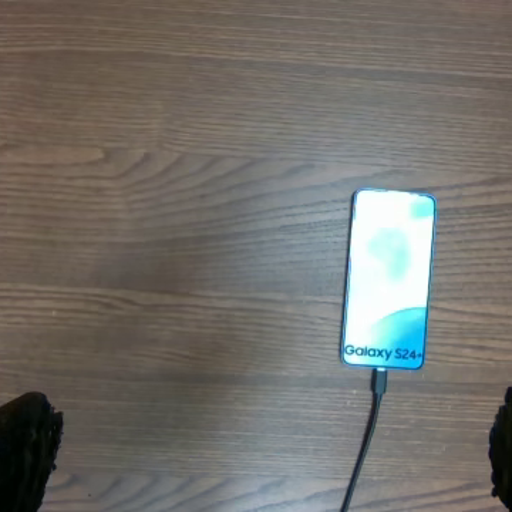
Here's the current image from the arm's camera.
The phone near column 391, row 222: left or right of the hand? -> right
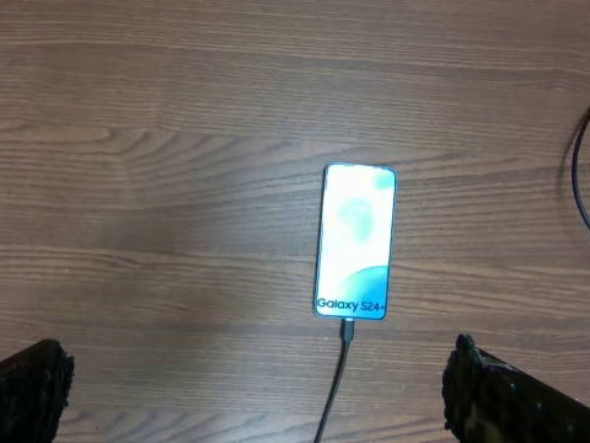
The phone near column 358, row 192: left or right of the hand? -> right
